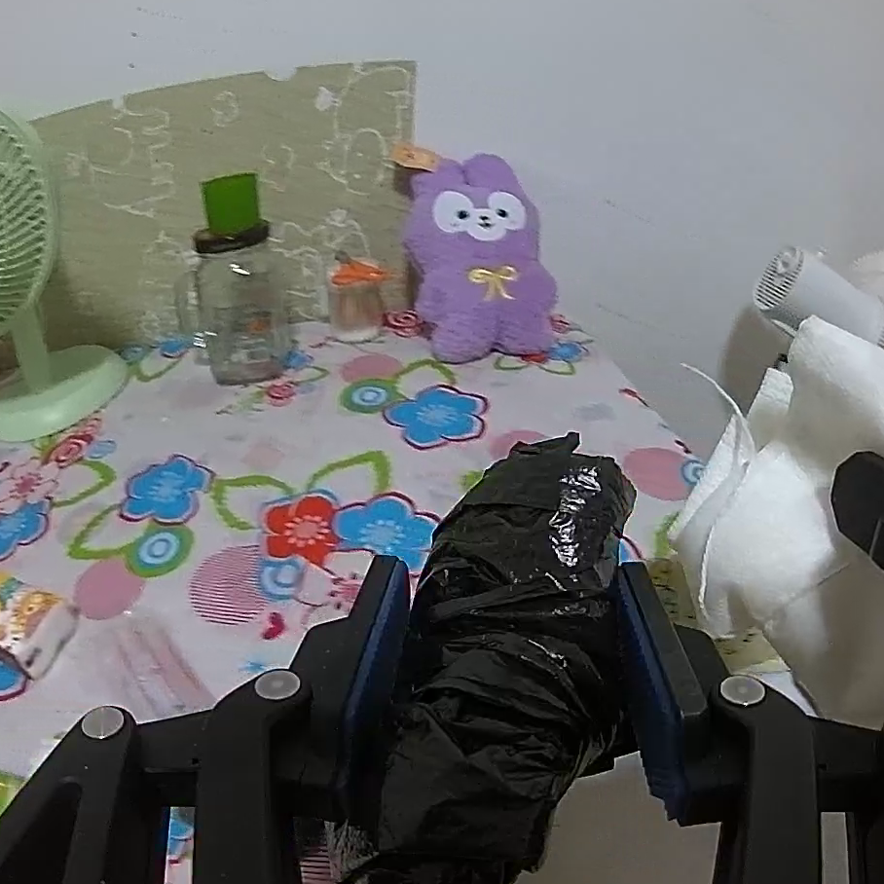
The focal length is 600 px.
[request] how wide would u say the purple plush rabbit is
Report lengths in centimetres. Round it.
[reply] 12cm
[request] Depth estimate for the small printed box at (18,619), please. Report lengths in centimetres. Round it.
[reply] 24cm
